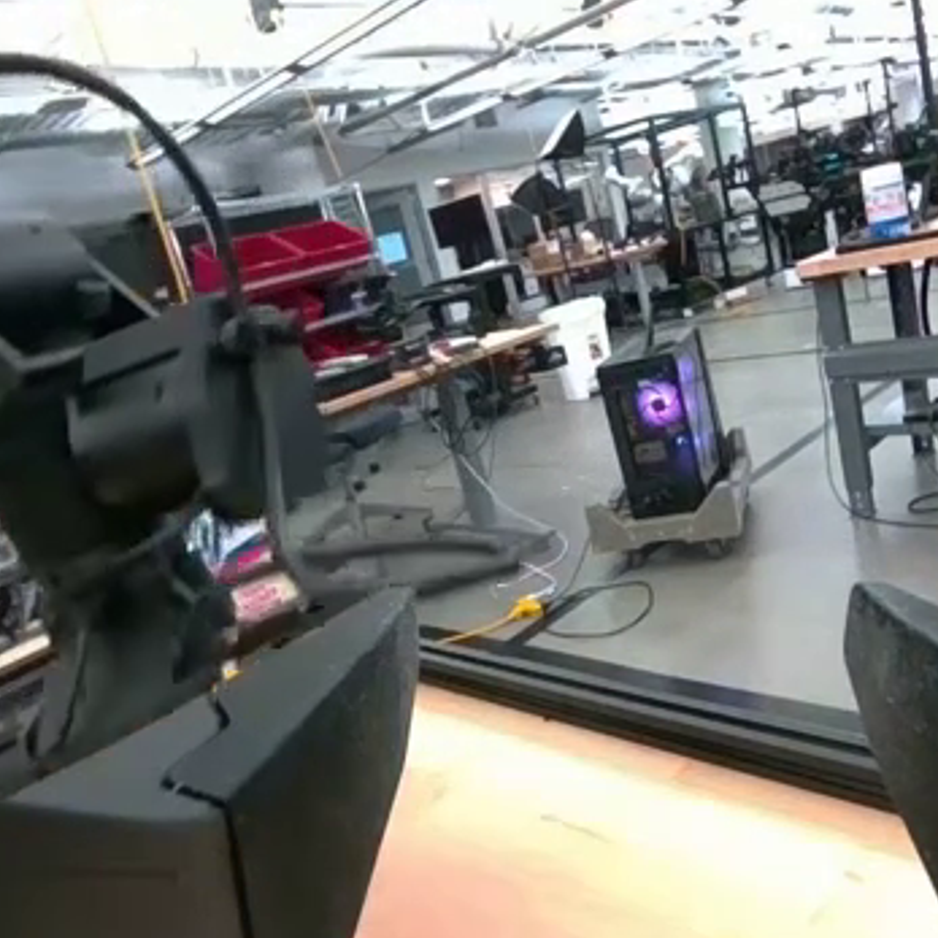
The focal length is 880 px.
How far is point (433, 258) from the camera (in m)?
4.856
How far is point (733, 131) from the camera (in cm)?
484.0
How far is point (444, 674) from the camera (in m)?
0.549
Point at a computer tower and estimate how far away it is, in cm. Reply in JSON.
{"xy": [658, 393], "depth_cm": 250.9}
